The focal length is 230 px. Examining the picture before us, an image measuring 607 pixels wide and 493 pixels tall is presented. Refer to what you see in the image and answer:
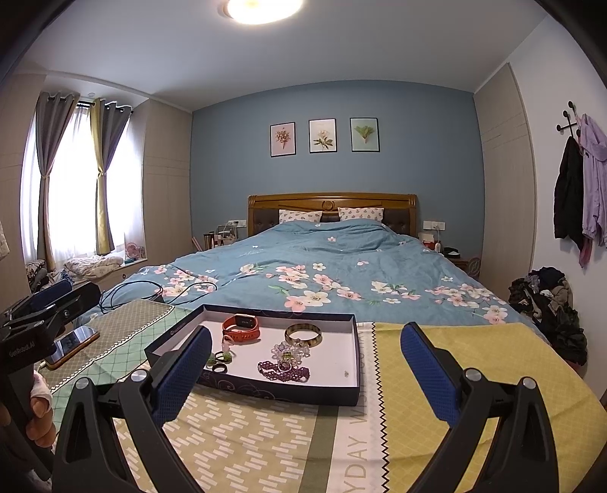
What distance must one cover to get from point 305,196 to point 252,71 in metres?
1.52

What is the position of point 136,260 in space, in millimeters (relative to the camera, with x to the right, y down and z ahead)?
(-1832, -23, 2062)

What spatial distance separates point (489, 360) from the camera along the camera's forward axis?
250 millimetres

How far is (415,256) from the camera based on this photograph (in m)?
1.29

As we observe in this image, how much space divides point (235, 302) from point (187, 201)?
105.16 inches

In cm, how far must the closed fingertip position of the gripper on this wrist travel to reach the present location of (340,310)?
52.2

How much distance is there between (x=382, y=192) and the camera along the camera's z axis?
2.23 metres

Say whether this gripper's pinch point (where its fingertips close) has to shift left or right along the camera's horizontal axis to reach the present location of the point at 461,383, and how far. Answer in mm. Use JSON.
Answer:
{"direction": "right", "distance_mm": 53}

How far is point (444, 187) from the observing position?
204.4 cm

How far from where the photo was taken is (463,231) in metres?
2.09

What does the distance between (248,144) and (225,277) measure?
2033 mm

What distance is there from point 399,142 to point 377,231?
106.5 centimetres

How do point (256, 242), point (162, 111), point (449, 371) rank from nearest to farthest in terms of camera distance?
point (449, 371) → point (256, 242) → point (162, 111)

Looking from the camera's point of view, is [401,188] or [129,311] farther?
[401,188]

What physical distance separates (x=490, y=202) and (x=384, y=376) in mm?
2530

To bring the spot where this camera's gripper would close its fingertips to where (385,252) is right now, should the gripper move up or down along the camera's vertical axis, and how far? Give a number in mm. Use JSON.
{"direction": "up", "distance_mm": 104}

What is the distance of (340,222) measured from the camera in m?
2.11

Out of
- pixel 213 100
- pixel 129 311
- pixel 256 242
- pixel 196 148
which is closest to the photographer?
pixel 129 311

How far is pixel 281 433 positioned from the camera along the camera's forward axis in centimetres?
19.0

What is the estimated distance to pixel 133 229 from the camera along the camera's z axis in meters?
2.13

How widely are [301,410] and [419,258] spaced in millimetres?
1234

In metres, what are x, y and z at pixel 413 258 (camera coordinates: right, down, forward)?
(0.633, -0.023, 1.262)

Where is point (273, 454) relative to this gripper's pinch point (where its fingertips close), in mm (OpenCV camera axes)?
(-30, 144, 34)

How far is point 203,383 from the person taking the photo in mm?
252

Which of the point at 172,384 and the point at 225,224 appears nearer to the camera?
the point at 172,384

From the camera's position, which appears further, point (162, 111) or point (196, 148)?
point (196, 148)

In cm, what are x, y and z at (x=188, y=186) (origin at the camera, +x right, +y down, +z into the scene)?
(-155.6, -102.6, 271.7)
